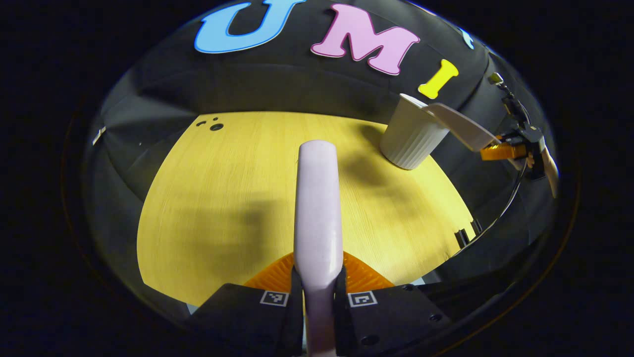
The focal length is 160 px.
| camera range to the small broom at <317, 198> (inches) | 4.7 |
| the single yellow wood-grain counter at <237, 189> observed depth (inches) | 13.1 |
| the spot at pixel <370, 233> depth estimate (inches) | 13.0 |
| distance between the single yellow wood-grain counter at <237, 189> and the small broom at <317, 198> (inches) | 11.1 |
| the spot at pixel <396, 147> vs the spot at pixel <408, 237> nearer camera | spot at pixel <408, 237> |
